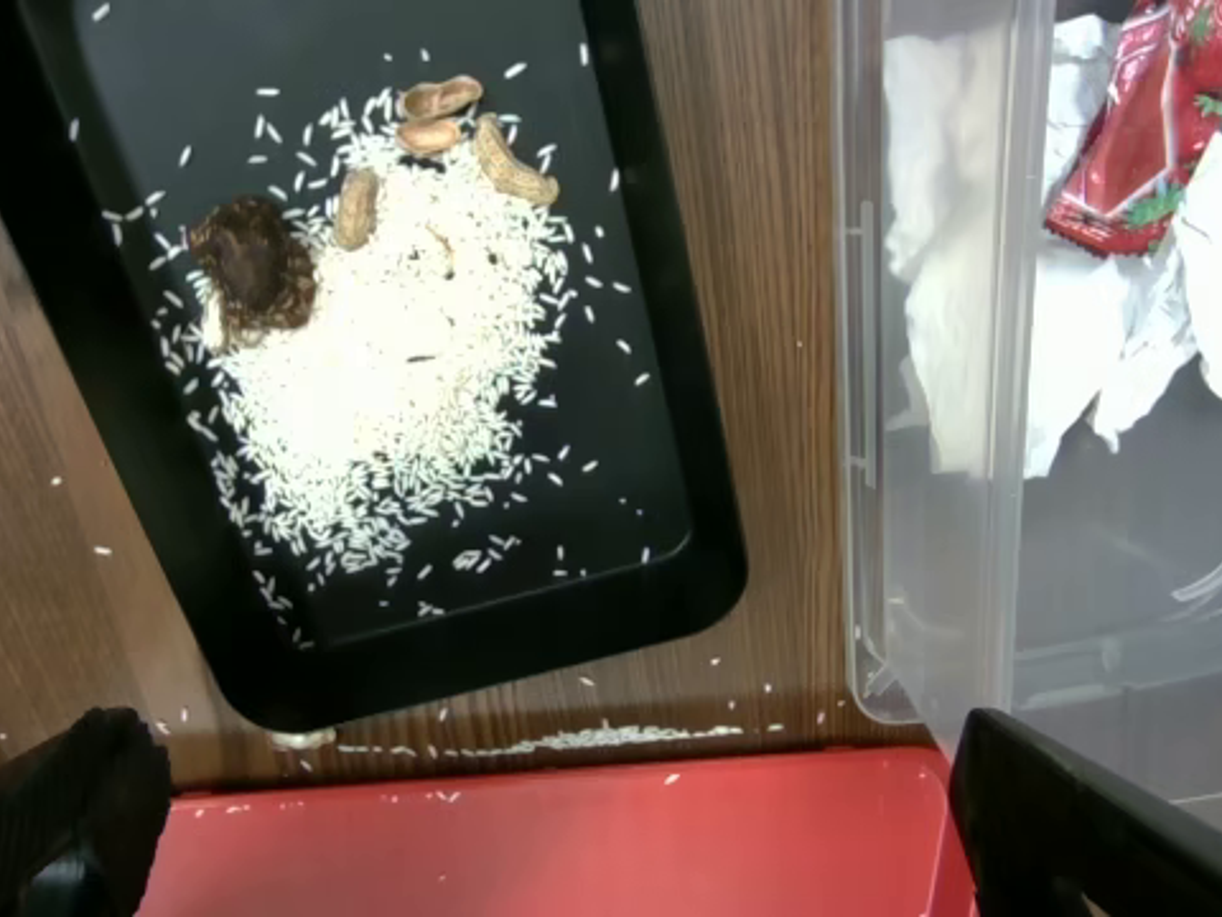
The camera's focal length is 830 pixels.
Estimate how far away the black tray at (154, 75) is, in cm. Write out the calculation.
Physical size ≈ 19.8 cm
Opposite edges: (75, 372), (682, 244)
Apparent size = sqrt((682 - 75)^2 + (372 - 244)^2) = 620 px
Depth = focal length * physical size / apparent size = 830 * 19.8 / 620 = 26.5 cm
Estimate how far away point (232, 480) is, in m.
0.300
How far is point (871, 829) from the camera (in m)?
0.373
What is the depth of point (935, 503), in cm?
28.1
